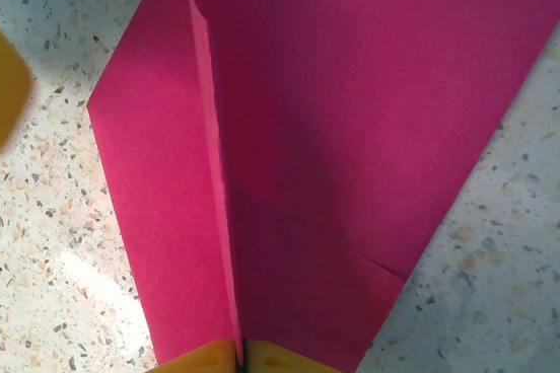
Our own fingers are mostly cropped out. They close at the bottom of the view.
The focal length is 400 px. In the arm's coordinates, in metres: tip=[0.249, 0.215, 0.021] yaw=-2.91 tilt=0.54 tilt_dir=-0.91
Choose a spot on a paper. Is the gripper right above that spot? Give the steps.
Paper: pixel (344, 109)
Spot straight below the gripper: (253, 346)
Gap right in the image: about 0.024 m
Gap up in the image: about 0.060 m
Image right, in the arm's axes = (cos(yaw), sin(yaw)) = (cos(-2.91), sin(-2.91)) = (-0.973, -0.230)
Image up, in the arm's axes = (-sin(yaw), cos(yaw)) = (0.230, -0.973)
Move = gap right * image right + gap up * image up = 0.024 * (-0.973, -0.230) + 0.060 * (0.230, -0.973) = (-0.010, -0.064) m
Target = tip + move = (0.249, 0.215) + (-0.010, -0.064) = (0.239, 0.151) m
Length of the move = sqrt((-0.010)^2 + (-0.064)^2) = 0.065 m
Lined up (within 0.02 m)? 0.065 >= 0.02, so no
